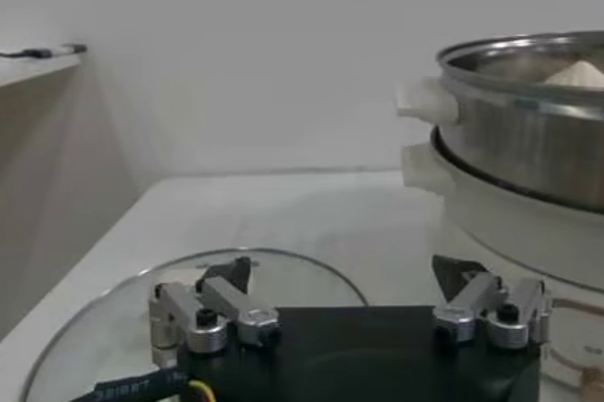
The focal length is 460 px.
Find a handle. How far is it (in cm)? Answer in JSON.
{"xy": [423, 101], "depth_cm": 34.8}
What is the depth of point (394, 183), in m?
0.68
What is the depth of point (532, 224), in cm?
29.8
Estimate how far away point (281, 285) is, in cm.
45.8
